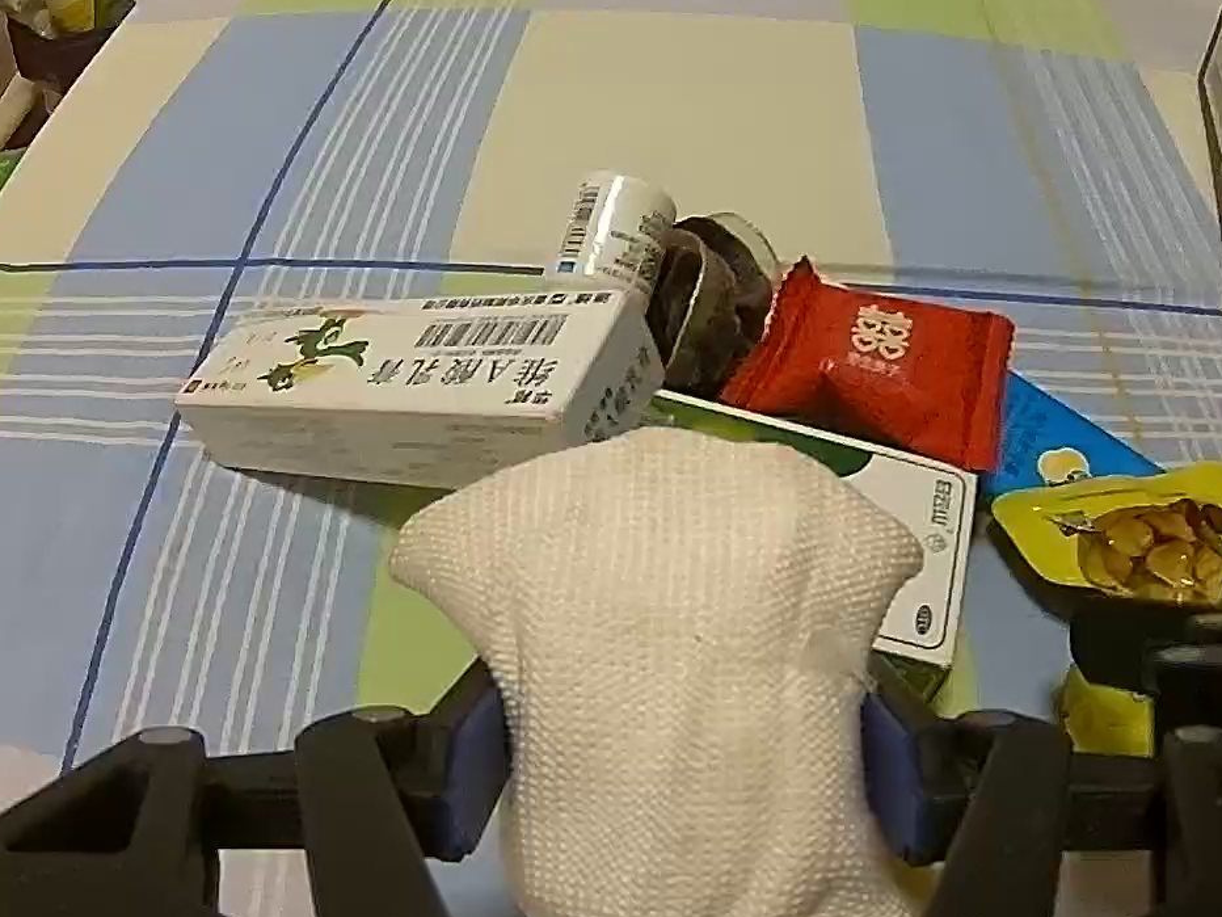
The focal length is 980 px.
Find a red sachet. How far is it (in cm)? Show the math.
Pixel: (855, 362)
Endpoints: (766, 331), (1000, 395)
Size in the image = sqrt((1000 - 766)^2 + (395 - 331)^2) = 243 px
True size ≈ 6.2 cm
Depth = focal length * true size / size in the image = 980 * 6.2 / 243 = 25.0 cm
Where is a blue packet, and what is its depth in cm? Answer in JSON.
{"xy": [1044, 445], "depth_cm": 26.5}
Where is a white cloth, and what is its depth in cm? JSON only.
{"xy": [673, 605], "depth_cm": 12.9}
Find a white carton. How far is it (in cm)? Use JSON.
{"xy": [439, 391], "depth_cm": 20.0}
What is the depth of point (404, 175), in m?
0.335
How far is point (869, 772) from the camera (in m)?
0.120
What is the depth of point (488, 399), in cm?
19.3
